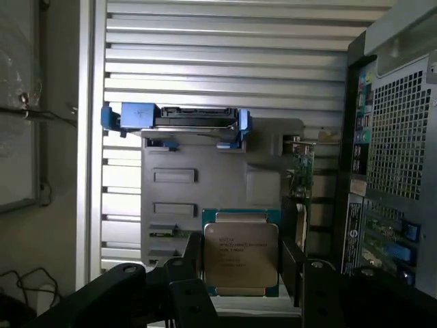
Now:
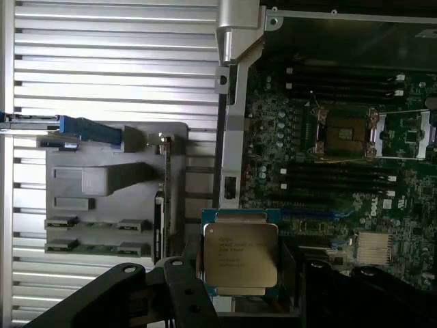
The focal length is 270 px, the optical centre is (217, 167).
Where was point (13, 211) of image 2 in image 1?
[102, 218]
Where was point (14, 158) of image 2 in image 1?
[103, 160]
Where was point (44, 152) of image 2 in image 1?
[139, 152]
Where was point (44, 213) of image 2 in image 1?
[138, 221]
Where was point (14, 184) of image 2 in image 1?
[103, 188]
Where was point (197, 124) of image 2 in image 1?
[314, 120]
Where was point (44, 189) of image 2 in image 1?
[138, 194]
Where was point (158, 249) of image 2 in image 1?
hidden
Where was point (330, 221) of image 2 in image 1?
out of view
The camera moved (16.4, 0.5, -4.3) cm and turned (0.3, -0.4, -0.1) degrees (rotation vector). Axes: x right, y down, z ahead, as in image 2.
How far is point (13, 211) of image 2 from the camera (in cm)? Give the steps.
In image 1: (102, 218)
Lens distortion: small
With the camera's turn undone = (102, 218) rotated by (-0.3, 0.4, 0.1) degrees = (104, 219)
Disparity in x = 104 - 13 = 91 px
Pixels from centre = 104 - 217 = -113 px
Depth = (focal length · move right - pixels from centre · move ahead) / disparity = (270 · 16.4 - (-113) · (-4.3)) / 91 = (4428 - 485.9) / 91 = 3942.1 / 91 = 43.3 cm
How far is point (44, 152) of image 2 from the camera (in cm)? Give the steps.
In image 1: (139, 152)
Lens distortion: small
With the camera's turn undone = (139, 152) rotated by (-0.3, 0.4, 0.1) degrees = (141, 153)
Disparity in x = 141 - 44 = 97 px
Pixels from centre = 141 - 217 = -76 px
Depth = (focal length · move right - pixels from centre · move ahead) / disparity = (270 · 16.4 - (-76) · (-4.3)) / 97 = (4428 - 326.8) / 97 = 4101.2 / 97 = 42.3 cm
